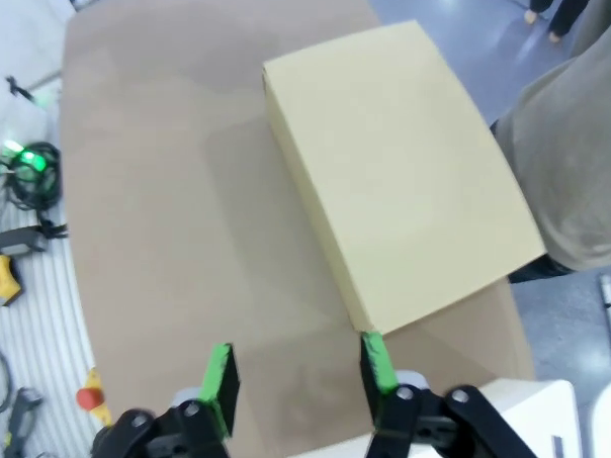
Of the spot at (x=473, y=370) and the box at pixel (x=403, y=166), which lies nearer to the camera? Use a full sentence.
Answer: Depth-wise, of the spot at (x=473, y=370) and the box at pixel (x=403, y=166), the nearer is the box at pixel (x=403, y=166).
Find the depth of the spot at (x=312, y=255). A rough figure will do. Use a full sentence.
Answer: The camera is separated from the spot at (x=312, y=255) by 47 cm.
Calculate the distance from the box at pixel (x=403, y=166) to the spot at (x=157, y=363). A rough figure will do. Use a full sentence.
Answer: The vector from the box at pixel (x=403, y=166) to the spot at (x=157, y=363) has a length of 39 cm.
What depth does the camera see the spot at (x=99, y=241) at? A rough figure will do. Use a full sentence.
Answer: The image puts the spot at (x=99, y=241) at a depth of 48 cm.
